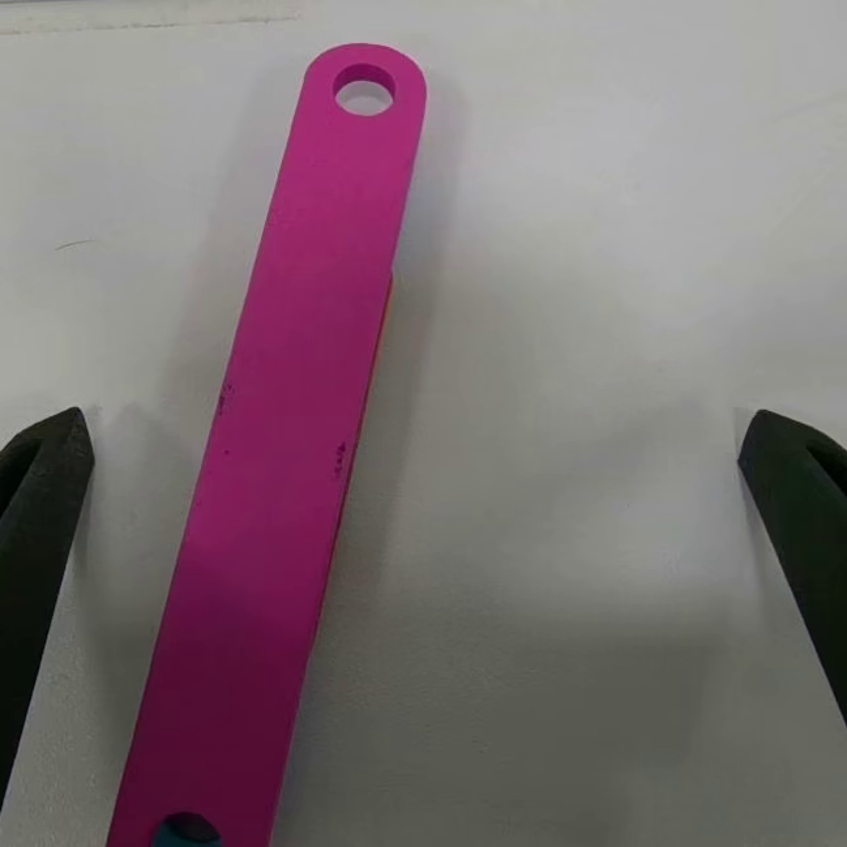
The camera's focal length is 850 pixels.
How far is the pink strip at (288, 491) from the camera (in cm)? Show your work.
Actual size ≈ 2.0 cm
Endpoints: (199, 471), (341, 504)
Size in pixels = √((341 - 199)² + (504 - 471)²) = 146 px
Distance = focal length · actual size / size in pixels = 850 · 2.0 / 146 = 11.6 cm
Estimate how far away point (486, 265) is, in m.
0.14
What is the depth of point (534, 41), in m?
0.15
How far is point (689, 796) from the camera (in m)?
0.12
